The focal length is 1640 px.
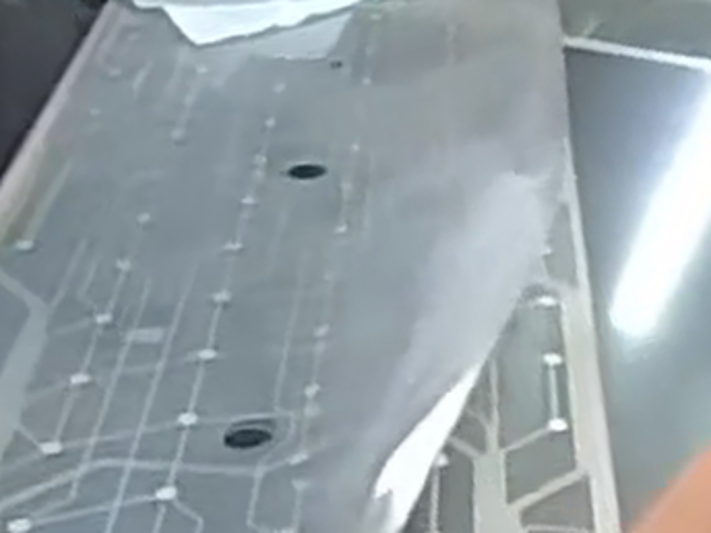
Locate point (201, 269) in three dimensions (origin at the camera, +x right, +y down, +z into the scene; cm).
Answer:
(-2.7, 0.1, 28.5)

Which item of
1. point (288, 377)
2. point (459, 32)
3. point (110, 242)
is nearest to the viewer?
point (288, 377)

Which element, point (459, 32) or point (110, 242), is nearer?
point (110, 242)

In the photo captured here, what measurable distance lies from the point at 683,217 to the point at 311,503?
0.549 feet

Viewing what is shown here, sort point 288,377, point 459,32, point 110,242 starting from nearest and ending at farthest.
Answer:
point 288,377, point 110,242, point 459,32

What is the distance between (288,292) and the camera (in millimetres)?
280

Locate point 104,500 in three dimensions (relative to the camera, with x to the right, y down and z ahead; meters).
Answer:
(-0.035, 0.033, 0.229)

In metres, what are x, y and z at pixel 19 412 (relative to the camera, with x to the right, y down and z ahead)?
(-0.051, 0.022, 0.247)

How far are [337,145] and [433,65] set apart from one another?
4.9 centimetres

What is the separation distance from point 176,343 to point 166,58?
0.407 feet

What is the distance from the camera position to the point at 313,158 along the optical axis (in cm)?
32.9

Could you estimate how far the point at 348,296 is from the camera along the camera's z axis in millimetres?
278

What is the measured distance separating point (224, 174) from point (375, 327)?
2.63 inches

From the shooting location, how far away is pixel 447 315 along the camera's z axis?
280mm

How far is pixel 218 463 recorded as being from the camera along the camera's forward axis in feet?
0.776

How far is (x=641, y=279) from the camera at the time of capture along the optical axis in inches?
14.70

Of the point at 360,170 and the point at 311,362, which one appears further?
the point at 360,170

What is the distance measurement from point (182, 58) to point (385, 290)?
0.113 m

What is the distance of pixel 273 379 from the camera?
254 millimetres

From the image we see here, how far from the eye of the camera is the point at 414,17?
1.319 ft

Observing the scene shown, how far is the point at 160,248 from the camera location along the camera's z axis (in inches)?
11.54

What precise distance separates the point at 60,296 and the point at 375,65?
0.406 feet
